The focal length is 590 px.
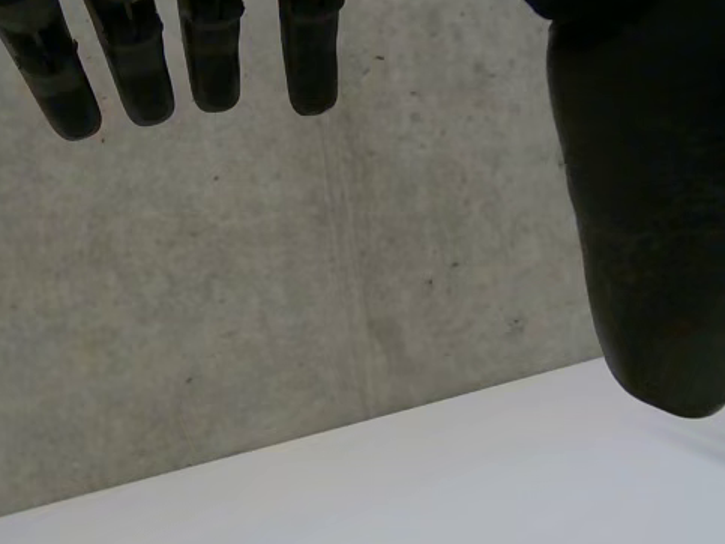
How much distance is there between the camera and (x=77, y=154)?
0.60m

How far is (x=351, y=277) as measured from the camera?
70.9 cm

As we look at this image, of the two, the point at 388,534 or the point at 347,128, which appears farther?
the point at 347,128

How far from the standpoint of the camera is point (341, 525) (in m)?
0.50

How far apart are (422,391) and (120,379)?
0.36 metres

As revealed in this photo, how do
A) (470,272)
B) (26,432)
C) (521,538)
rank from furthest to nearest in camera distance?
(470,272) > (26,432) > (521,538)

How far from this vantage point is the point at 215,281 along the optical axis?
65.7cm

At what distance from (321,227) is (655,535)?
0.44 m

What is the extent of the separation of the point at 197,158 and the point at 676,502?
551mm

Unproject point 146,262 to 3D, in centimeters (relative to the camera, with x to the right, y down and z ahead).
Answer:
(-23.6, -1.1, 63.1)

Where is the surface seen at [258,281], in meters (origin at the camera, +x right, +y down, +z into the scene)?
(-0.119, 0.011, 0.672)

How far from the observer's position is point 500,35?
0.74 metres

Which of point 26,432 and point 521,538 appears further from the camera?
point 26,432

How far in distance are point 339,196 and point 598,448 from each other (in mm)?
381

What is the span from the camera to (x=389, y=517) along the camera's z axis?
500 mm

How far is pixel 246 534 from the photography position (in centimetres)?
50.5

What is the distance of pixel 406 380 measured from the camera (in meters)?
0.74

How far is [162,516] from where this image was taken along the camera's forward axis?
1.819ft

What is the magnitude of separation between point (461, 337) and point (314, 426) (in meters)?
0.22

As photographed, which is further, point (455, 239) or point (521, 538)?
point (455, 239)

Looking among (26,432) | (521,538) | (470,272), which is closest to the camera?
(521,538)

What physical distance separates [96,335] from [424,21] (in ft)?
1.71

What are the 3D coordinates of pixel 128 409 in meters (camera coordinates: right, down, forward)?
(-0.261, 0.153, 0.636)
